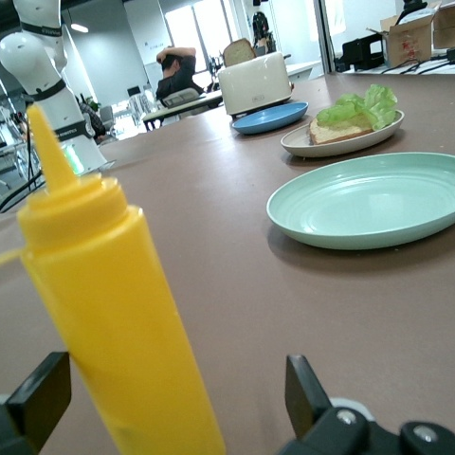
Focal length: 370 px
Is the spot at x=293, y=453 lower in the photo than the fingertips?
yes

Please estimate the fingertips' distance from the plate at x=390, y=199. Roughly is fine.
12 in

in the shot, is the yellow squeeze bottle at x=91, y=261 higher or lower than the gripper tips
higher

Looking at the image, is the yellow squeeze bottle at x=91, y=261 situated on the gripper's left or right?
left

